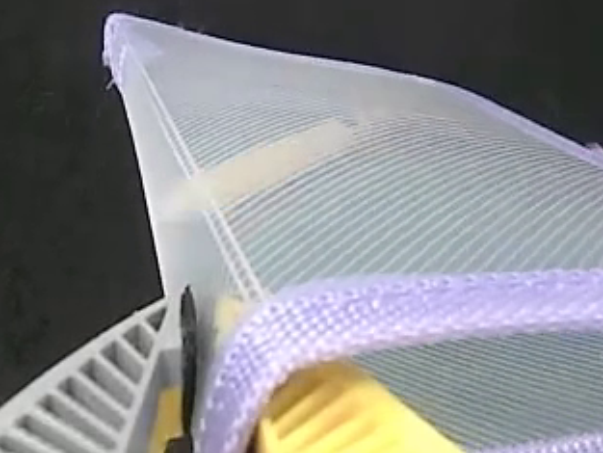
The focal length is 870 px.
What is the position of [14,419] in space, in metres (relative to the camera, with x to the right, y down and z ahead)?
(-0.033, 0.022, 0.101)

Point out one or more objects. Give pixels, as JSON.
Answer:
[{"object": "pouch", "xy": [467, 216]}]

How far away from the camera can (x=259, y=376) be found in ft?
0.345

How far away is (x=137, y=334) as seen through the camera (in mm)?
125

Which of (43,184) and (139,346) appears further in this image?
(43,184)

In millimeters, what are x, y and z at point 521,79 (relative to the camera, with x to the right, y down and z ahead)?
(76, -50, 296)

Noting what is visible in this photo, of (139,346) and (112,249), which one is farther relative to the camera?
(112,249)

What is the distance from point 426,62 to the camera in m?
0.291

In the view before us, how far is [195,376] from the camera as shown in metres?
0.126

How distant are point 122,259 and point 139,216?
14 millimetres

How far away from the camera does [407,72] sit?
0.952 ft

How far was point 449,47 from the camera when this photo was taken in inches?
11.53

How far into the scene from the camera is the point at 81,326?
267mm

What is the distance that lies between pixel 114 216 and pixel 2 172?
0.036m

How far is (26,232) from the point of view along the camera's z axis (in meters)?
0.264

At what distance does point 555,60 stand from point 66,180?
169 mm

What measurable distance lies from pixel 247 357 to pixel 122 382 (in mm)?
17
